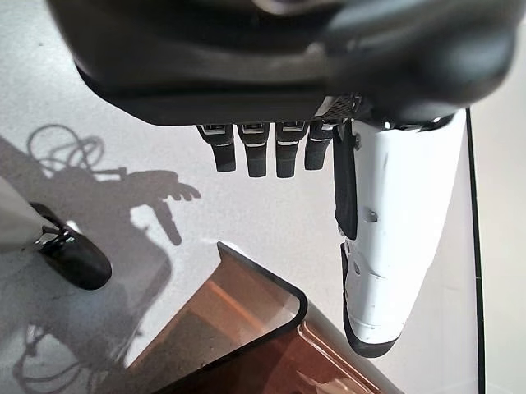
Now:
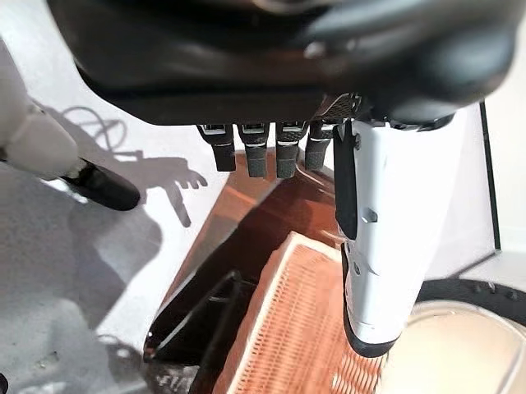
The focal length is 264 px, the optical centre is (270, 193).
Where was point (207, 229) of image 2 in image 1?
[171, 328]
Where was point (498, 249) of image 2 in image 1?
out of view
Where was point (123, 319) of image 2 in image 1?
out of view
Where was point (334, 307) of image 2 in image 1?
out of view
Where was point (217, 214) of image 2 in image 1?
[188, 312]
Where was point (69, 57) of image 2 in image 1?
[95, 118]
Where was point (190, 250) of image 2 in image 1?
[142, 352]
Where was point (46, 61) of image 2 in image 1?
[71, 116]
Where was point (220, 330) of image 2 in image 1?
out of view
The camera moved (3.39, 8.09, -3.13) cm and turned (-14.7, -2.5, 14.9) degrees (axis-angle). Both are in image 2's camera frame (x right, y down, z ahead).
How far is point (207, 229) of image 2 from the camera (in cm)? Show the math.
In image 1: (171, 328)
Lens distortion: small
With the camera's turn undone = (171, 328) rotated by (14.7, 2.5, -14.9) degrees = (218, 267)
Shift in y = 267 - 229 = 38 px
Pixels from centre = 267 - 193 = 74 px
Depth = (focal length · move down - pixels from centre · move ahead) / shift = (264 · 8.09 - 74 · (-3.13)) / 38 = (2135.76 - (-231.62)) / 38 = 2367.38 / 38 = 62.3 cm
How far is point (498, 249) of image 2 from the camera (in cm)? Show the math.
In image 1: out of view, so can't triangulate
Estimated depth ≈ 141.1 cm
